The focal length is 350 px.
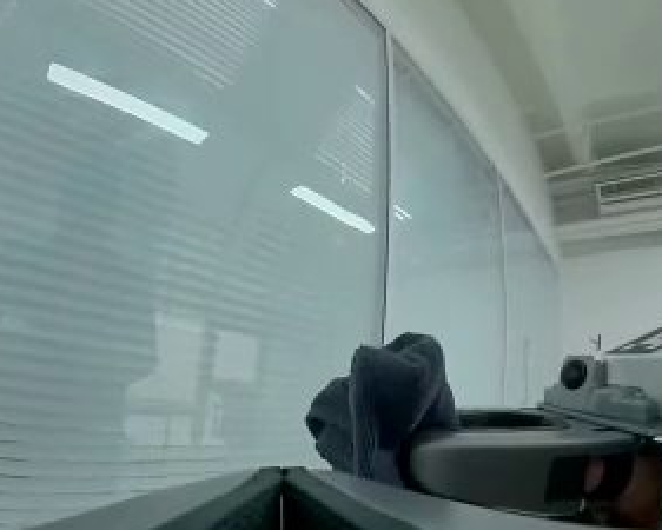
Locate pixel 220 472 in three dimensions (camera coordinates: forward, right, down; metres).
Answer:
(0.499, -0.172, 0.336)

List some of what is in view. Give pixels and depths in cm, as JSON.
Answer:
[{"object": "cloth", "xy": [382, 399], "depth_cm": 12.6}]

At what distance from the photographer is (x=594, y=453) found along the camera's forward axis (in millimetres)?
119

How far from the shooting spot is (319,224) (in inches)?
29.58

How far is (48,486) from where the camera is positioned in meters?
0.314

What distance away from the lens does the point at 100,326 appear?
1.335 ft

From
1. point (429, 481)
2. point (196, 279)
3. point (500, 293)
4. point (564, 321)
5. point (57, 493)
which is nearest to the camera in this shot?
point (429, 481)

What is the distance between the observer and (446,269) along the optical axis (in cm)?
120.4

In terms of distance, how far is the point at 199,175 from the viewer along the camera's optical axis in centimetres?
55.3

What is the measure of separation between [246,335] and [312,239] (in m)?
0.251

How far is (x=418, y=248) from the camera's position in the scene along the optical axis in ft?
3.503

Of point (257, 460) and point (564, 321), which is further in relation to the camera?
point (564, 321)

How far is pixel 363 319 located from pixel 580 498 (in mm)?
703

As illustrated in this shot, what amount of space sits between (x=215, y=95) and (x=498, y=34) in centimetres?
234.1

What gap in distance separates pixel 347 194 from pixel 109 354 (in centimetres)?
61.2

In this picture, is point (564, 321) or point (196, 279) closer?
point (196, 279)

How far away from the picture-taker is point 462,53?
6.037 ft

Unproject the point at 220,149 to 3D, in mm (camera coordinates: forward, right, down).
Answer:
(591, -189, -205)
